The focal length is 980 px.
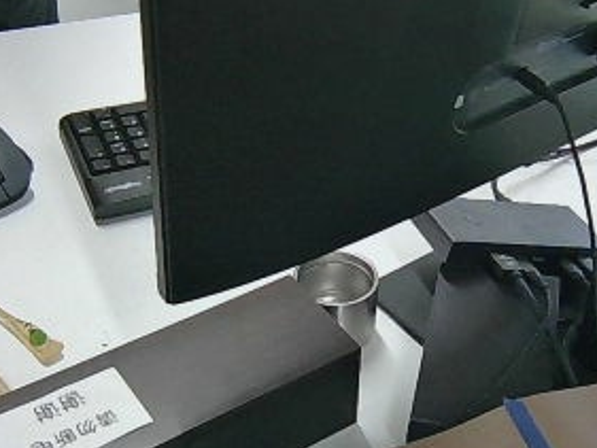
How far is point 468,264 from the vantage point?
0.670m

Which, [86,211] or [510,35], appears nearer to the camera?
[510,35]

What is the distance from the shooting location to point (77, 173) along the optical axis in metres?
0.816

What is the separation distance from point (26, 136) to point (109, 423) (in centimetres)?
40.9

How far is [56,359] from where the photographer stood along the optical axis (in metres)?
0.663

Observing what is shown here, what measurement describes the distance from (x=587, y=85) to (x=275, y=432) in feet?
0.934

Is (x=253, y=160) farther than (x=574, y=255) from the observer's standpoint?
No

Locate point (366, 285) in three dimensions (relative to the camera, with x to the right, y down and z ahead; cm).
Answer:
(4.6, 4.2, 66.4)

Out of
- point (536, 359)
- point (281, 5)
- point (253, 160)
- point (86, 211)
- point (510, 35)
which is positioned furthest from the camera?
point (86, 211)

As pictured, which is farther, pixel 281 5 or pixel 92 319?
pixel 92 319

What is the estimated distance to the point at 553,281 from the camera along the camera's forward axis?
66.4 cm

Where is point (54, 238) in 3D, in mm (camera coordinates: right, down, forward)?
(-185, 12, 766)

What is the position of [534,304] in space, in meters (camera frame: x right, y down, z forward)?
(0.156, 0.053, 0.641)

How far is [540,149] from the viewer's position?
615 millimetres

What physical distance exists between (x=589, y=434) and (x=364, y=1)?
0.238m

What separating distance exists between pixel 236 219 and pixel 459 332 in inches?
8.06

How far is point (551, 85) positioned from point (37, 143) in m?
0.468

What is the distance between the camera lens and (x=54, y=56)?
38.81 inches

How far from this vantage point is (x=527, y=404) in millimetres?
490

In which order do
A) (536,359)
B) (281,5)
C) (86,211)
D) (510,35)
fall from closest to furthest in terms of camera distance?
(281,5) → (510,35) → (536,359) → (86,211)

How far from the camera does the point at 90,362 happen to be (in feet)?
1.872

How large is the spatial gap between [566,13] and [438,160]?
0.106 meters

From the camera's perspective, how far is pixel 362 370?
0.656m
